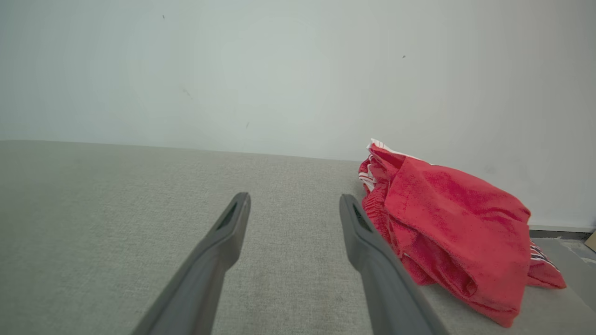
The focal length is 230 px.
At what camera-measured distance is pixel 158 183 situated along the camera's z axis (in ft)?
0.99

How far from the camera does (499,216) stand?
0.21m

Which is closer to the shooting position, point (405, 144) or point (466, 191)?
point (466, 191)

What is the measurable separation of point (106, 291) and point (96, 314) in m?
0.02

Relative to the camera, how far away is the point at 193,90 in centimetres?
55.9

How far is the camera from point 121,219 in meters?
0.25

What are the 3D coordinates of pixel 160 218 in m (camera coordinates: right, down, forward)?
(-0.149, 0.056, 0.251)

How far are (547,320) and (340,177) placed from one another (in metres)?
0.26

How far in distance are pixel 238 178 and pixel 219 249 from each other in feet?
0.85

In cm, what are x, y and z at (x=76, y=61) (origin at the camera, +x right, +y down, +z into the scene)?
(-54.2, -26.2, 54.2)

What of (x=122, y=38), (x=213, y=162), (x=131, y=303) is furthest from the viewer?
(x=122, y=38)

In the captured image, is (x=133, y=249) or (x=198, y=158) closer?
(x=133, y=249)

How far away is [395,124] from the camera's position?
0.58 m

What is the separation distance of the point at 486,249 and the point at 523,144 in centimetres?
62.3

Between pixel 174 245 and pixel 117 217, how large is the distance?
87 mm

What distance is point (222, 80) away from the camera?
0.54m

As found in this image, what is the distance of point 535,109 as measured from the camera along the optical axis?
547mm

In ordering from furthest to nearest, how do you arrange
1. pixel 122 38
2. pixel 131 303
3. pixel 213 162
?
pixel 122 38 > pixel 213 162 > pixel 131 303

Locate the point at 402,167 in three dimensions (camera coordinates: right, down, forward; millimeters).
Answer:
(95, 0, 206)

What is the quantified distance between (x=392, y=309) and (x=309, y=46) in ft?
1.75

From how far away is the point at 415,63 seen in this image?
506mm

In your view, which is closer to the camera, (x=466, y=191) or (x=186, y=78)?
(x=466, y=191)

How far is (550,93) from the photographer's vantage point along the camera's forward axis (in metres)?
0.53
